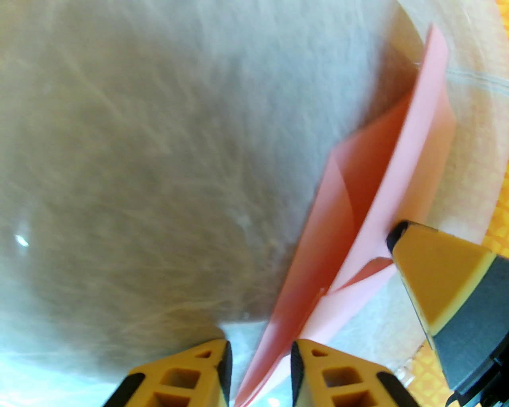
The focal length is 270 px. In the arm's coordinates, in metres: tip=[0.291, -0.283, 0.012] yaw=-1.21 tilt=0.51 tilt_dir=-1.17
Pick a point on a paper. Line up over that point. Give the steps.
Paper: at (380, 175)
Going straight down, the gripper lands at: (236, 333)
Gap right in the image: about 0.062 m
Gap up in the image: about 0.054 m
Image right, in the arm's axes = (cos(yaw), sin(yaw)) = (cos(-1.21), sin(-1.21)) = (0.353, -0.936)
Image up, in the arm's axes = (-sin(yaw), cos(yaw)) = (0.936, 0.353)
Move = gap right * image right + gap up * image up = 0.062 * (0.353, -0.936) + 0.054 * (0.936, 0.353) = (0.072, -0.039) m
Target = tip + move = (0.291, -0.283) + (0.072, -0.039) = (0.363, -0.322) m
Distance to move = sqrt(0.072^2 + (-0.039)^2) = 0.082 m
Already lined up (within 0.02 m)? 0.082 >= 0.02, so no
